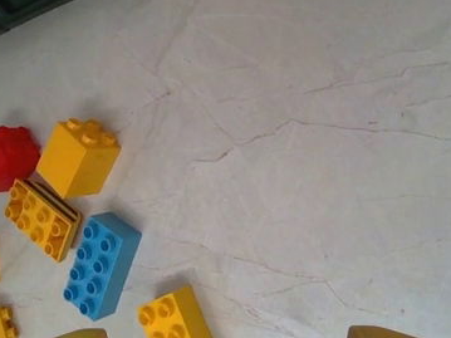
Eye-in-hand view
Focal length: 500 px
- Vertically in the image, from the yellow brick near (79, 153) to the small blue brick near (104, 255): up or down?
- Down
- Hey, can you tell me if the small blue brick near (104, 255) is narrower than 0.71 in?
- No
- Is the yellow brick near (79, 153) too big across to fit between gripper fingers set to 3 in?
- No
- Would moving the yellow brick near (79, 153) left or right bring it to the horizontal centre of the image?
- Right
